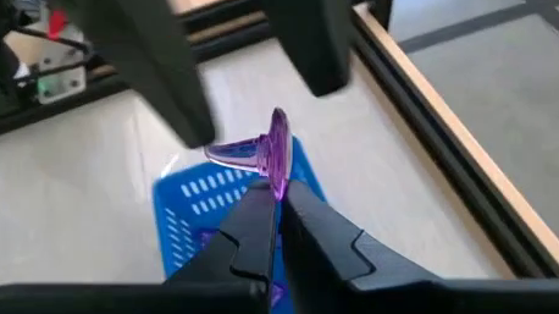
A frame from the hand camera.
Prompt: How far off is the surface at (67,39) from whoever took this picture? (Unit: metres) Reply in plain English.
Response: The surface at (67,39) sits 0.448 metres from the camera.

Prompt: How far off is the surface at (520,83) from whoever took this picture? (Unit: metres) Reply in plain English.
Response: The surface at (520,83) sits 1.417 metres from the camera.

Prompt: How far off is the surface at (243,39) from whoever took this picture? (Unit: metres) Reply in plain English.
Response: The surface at (243,39) sits 0.437 metres from the camera.

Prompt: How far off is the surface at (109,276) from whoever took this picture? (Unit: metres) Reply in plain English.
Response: The surface at (109,276) sits 0.316 metres from the camera.

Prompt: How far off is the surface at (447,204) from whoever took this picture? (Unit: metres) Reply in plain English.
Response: The surface at (447,204) sits 0.321 metres from the camera.

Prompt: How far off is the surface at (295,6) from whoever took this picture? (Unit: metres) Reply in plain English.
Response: The surface at (295,6) sits 0.096 metres from the camera.

